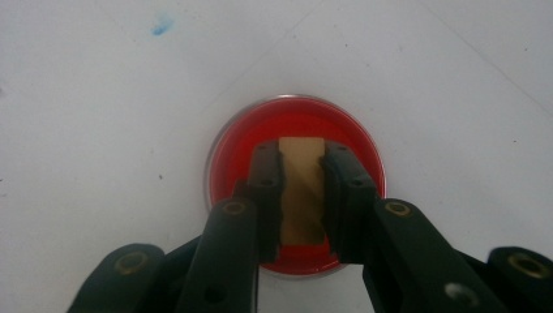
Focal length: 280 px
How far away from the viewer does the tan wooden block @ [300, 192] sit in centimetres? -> 9.5 cm
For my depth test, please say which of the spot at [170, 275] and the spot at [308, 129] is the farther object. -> The spot at [308, 129]
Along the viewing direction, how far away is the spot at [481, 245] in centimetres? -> 14.2 cm
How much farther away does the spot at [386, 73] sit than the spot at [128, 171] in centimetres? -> 2.5 cm
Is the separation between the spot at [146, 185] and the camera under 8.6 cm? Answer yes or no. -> No
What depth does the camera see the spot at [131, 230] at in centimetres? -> 12.3 cm
